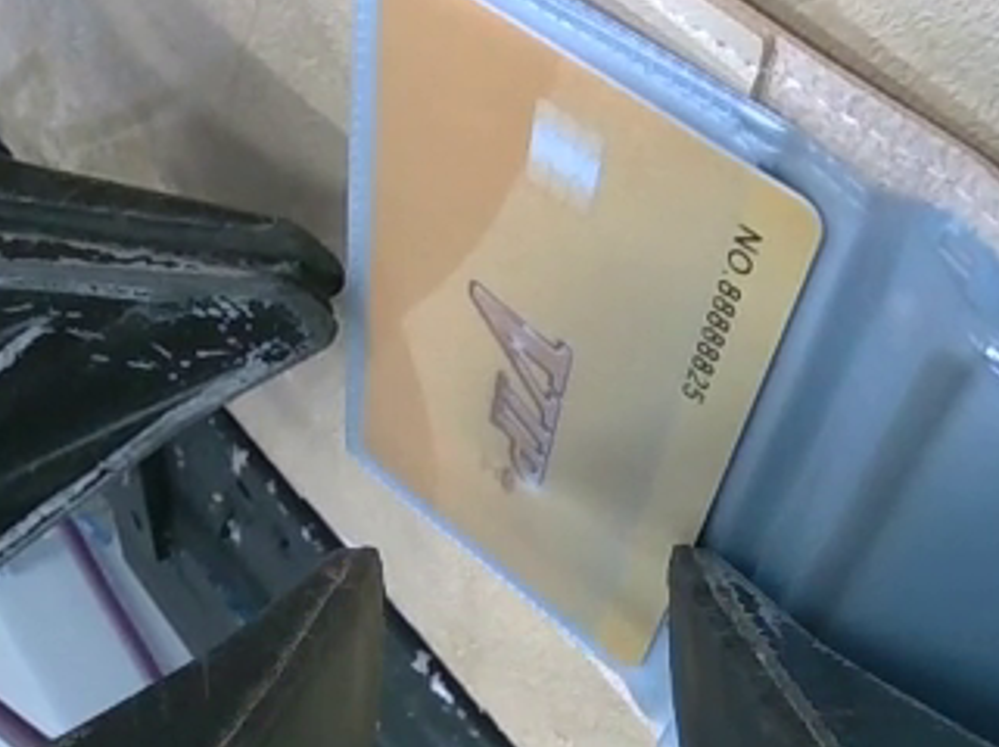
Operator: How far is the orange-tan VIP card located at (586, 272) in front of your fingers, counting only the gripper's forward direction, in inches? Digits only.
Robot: 0.5
